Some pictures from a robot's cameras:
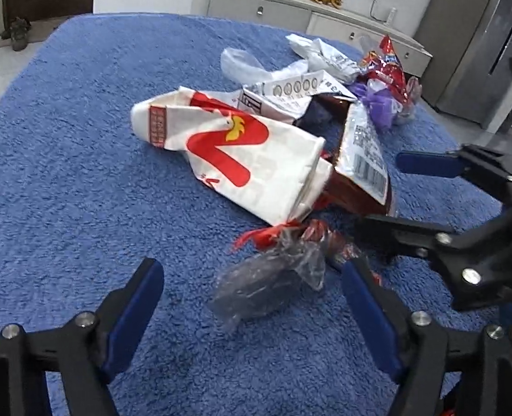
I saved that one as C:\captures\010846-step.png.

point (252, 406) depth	112 mm
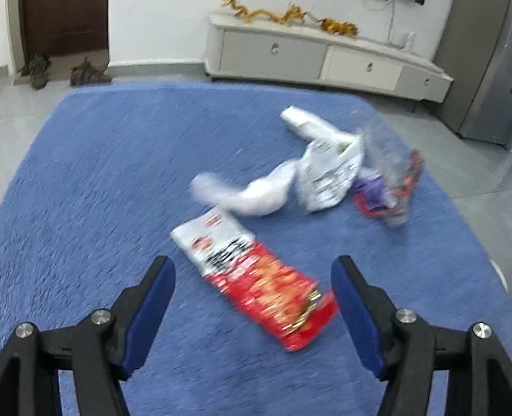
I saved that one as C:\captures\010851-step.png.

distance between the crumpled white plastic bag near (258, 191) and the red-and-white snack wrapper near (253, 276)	81 mm
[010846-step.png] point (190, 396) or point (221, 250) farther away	Point (221, 250)
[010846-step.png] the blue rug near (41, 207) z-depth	143 mm
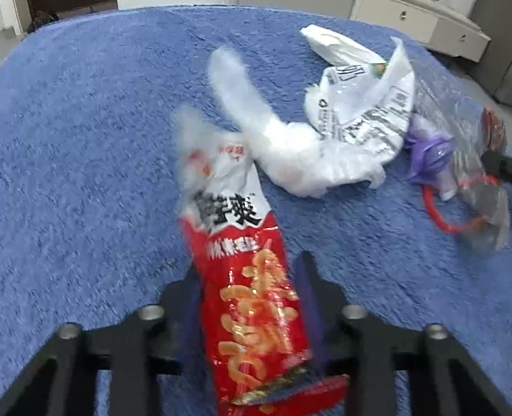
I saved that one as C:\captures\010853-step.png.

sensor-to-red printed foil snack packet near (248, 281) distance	108 mm
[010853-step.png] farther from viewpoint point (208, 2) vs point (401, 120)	Point (208, 2)
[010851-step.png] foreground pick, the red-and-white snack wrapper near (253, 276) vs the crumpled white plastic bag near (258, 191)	The red-and-white snack wrapper
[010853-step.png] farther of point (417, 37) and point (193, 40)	Point (417, 37)
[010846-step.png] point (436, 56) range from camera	1681 mm
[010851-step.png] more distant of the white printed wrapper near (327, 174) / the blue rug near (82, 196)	The white printed wrapper
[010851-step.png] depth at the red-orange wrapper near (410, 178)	333 mm
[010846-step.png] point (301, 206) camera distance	157 mm
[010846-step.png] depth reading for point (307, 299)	156 mm
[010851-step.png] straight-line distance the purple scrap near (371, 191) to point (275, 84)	1502 mm
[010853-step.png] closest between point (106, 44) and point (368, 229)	Point (368, 229)
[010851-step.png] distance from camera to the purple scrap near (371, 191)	303 mm
